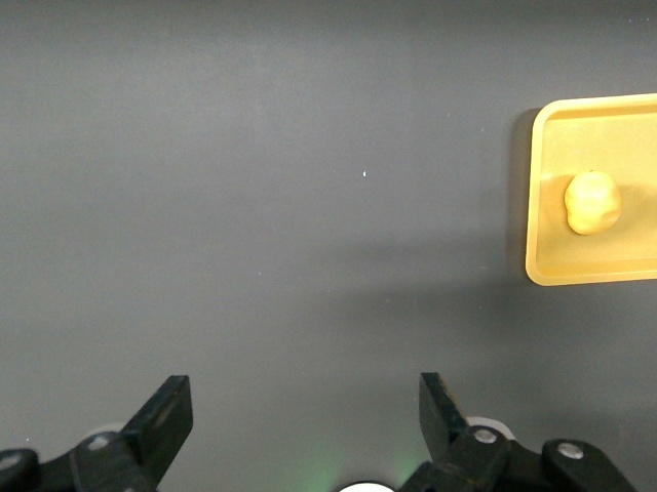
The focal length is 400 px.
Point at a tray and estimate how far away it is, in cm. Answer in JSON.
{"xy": [601, 133], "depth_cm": 56.3}
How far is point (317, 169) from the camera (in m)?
0.578
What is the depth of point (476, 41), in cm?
53.6
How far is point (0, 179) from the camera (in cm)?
57.9
